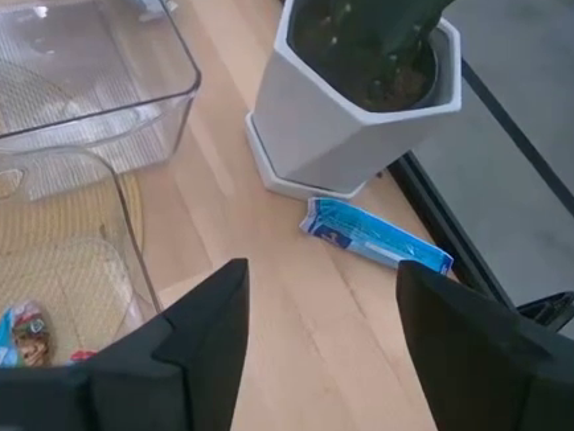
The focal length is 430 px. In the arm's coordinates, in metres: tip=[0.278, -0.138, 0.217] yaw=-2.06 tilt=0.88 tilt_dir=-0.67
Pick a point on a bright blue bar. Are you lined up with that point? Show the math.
Bright blue bar: pixel (374, 237)
Spot straight below the gripper: (224, 384)
Offset right in the image ~ 0.115 m
Offset up in the image ~ 0.114 m
Image right, in the arm's axes = (cos(yaw), sin(yaw)) = (cos(-2.06), sin(-2.06)) = (-0.470, -0.883)
Image up, in the arm's axes = (-sin(yaw), cos(yaw)) = (0.883, -0.470)
Move = offset right * image right + offset up * image up = 0.115 * (-0.470, -0.883) + 0.114 * (0.883, -0.470) = (0.047, -0.155) m
Target = tip + move = (0.278, -0.138) + (0.047, -0.155) = (0.325, -0.293) m
Length of the move = sqrt(0.047**2 + (-0.155)**2) = 0.162 m
Lined up (within 0.02 m)? 0.162 >= 0.02, so no
